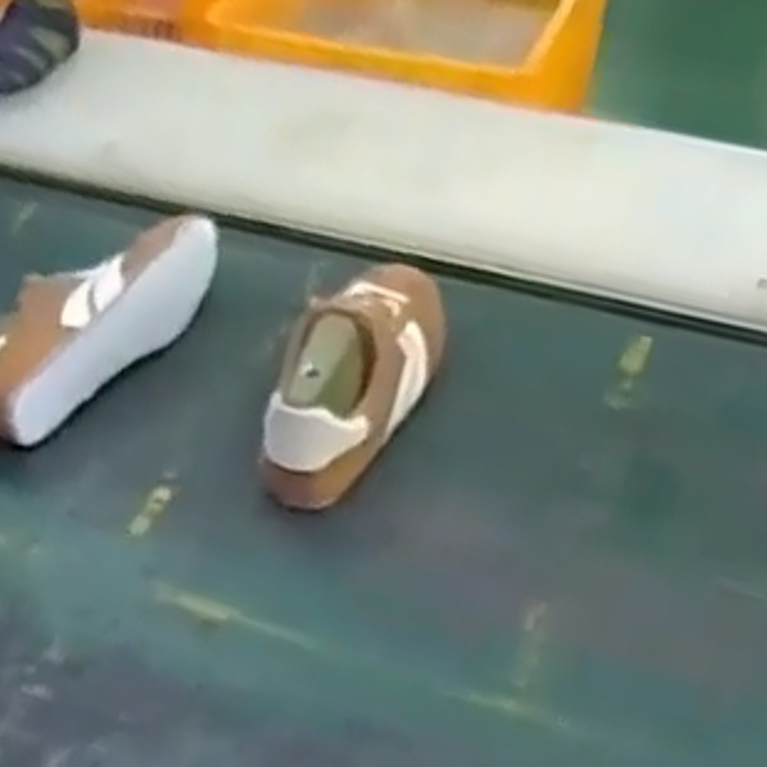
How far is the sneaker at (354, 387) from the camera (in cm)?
101.9
